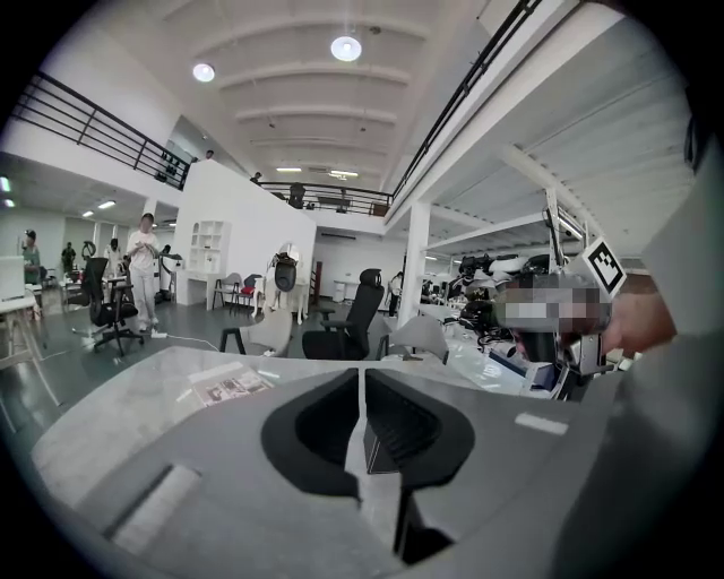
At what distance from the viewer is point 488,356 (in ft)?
5.581

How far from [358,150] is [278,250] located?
5805 mm

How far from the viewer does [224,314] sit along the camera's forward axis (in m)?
2.825

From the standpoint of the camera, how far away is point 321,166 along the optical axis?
7.121 metres

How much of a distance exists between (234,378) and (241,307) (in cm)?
390.3

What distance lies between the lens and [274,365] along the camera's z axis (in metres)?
0.543

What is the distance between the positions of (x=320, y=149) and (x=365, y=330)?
7937mm

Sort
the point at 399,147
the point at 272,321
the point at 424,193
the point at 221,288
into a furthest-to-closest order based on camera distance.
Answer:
the point at 399,147 > the point at 221,288 > the point at 424,193 > the point at 272,321

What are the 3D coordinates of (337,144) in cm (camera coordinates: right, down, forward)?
(-97.0, -578.2, 570.9)

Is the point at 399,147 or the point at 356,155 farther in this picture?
the point at 356,155

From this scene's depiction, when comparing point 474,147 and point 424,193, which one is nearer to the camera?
point 474,147

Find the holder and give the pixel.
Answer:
[378,450]

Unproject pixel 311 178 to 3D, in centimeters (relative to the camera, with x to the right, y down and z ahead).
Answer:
(-242.7, -528.0, 731.8)

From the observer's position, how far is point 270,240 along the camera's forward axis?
3.423m

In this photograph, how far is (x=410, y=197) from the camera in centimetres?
297.9

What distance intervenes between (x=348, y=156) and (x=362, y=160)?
0.626m

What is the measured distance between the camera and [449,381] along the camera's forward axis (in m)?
0.567

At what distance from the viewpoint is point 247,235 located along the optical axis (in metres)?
3.326
